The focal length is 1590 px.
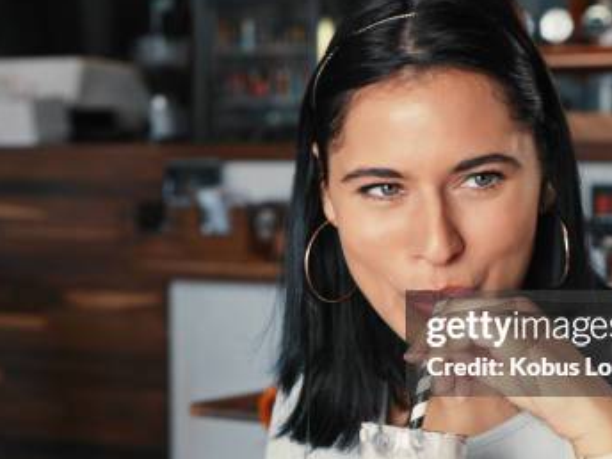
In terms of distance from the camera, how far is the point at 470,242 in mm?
1016

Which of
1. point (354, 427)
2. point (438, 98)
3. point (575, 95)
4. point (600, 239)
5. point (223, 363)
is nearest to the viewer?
point (438, 98)

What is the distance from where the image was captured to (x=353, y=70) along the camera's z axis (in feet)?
3.94

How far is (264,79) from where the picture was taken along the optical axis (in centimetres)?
882

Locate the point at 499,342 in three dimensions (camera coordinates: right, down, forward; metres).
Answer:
(0.08, 0.05, 0.66)

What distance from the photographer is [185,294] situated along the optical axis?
6162mm

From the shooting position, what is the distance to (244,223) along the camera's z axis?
598 cm

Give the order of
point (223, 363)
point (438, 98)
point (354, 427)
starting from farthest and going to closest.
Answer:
1. point (223, 363)
2. point (354, 427)
3. point (438, 98)

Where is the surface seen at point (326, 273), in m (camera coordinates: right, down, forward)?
(0.02, 0.04, 1.37)

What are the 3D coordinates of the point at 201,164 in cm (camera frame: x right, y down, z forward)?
(-40, -25, 611)

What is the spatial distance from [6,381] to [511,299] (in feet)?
20.3

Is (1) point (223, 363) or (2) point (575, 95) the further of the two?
(2) point (575, 95)

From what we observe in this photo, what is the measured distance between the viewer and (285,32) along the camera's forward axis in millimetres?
8803

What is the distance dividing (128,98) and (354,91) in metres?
7.00

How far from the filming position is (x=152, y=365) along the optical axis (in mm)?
6292

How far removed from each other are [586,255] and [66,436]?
5424 millimetres

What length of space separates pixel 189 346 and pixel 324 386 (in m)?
4.81

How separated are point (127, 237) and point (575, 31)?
1921 mm

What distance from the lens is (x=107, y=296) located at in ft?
20.9

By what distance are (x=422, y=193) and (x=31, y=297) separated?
5.75m

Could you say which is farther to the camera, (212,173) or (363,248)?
(212,173)

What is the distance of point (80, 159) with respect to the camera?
6.40 meters
